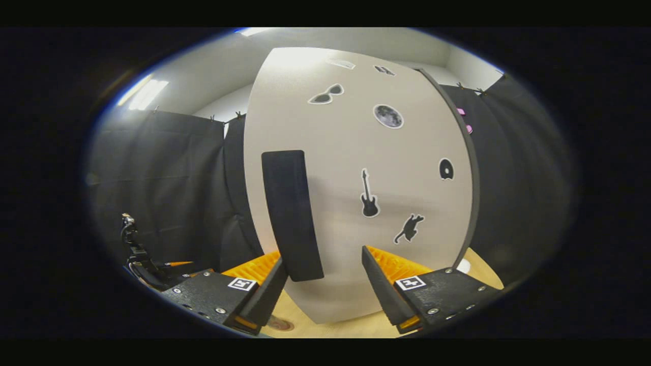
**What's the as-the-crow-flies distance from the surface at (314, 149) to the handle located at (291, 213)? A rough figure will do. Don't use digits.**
Seven centimetres

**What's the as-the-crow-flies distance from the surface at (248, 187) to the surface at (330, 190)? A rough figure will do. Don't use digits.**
Eight centimetres

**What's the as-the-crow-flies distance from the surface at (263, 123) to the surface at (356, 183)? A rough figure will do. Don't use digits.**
Twelve centimetres

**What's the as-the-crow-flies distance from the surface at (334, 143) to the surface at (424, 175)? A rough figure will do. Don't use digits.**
Eleven centimetres

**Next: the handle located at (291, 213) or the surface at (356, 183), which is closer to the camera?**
The handle located at (291, 213)

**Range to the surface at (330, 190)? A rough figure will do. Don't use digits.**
Fifteen centimetres

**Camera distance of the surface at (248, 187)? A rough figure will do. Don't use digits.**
Fourteen centimetres

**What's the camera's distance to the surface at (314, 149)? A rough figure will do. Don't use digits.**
Fourteen centimetres

